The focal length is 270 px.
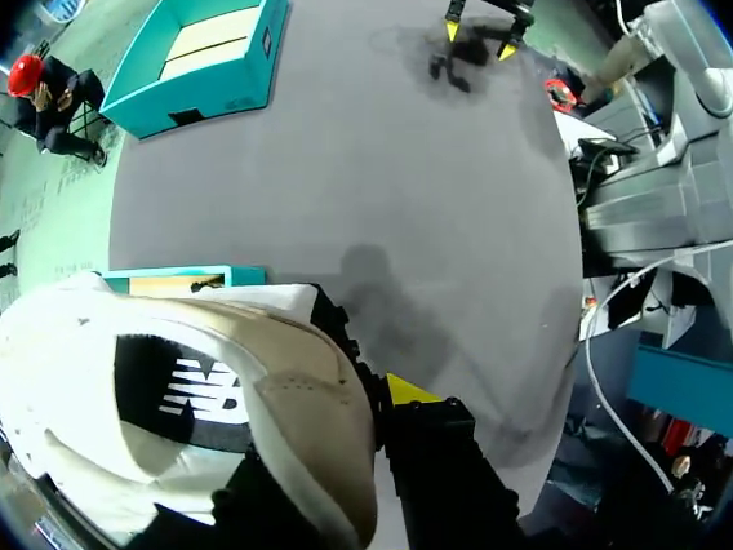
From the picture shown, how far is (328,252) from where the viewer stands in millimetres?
408

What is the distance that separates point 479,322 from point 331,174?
1.126 feet

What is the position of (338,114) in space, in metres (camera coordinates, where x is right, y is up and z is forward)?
(-0.049, 0.273, 0.407)

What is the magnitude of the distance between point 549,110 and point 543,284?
42.0 cm

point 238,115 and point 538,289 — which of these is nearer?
point 238,115

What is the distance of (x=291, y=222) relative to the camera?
402mm

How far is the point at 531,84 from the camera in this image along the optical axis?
1.464 ft

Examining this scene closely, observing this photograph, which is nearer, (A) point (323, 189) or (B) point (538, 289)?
(A) point (323, 189)

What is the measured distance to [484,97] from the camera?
1.422 feet

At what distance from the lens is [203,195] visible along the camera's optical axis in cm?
38.5

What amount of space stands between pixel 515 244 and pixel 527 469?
1.784 ft

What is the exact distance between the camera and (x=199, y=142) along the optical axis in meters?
0.381

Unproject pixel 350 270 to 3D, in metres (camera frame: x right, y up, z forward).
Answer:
(-0.024, 0.007, 0.411)

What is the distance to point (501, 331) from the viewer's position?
436mm

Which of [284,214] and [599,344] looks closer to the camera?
[284,214]

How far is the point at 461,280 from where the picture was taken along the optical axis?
1.405 feet

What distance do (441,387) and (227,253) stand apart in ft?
1.363

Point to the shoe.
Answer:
(270, 406)
